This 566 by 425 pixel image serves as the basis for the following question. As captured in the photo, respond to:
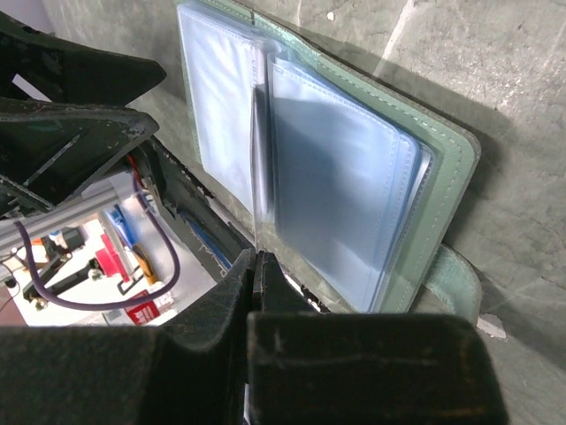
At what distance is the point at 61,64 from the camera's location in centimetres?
23.2

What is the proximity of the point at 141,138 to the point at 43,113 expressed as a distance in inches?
1.91

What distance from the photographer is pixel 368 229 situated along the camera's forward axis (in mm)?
133

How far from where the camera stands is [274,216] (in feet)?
0.620

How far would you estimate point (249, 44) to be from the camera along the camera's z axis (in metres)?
0.140

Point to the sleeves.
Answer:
(334, 176)

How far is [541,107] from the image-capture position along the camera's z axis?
0.083m

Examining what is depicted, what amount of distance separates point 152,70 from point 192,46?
0.274 feet

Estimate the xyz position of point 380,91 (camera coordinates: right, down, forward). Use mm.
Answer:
(27, -33, 105)

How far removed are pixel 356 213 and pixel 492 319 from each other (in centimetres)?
5.3

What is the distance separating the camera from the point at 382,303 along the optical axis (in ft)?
0.487

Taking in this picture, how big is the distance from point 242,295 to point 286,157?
7.3cm

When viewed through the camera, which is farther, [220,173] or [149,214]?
[149,214]

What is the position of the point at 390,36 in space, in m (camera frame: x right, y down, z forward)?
(0.029, -0.048, 0.105)

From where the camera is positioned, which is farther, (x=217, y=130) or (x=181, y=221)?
(x=181, y=221)

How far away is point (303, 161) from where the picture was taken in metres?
0.146

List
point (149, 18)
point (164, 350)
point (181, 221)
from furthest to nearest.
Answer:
point (181, 221)
point (149, 18)
point (164, 350)

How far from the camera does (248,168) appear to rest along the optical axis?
0.187 meters
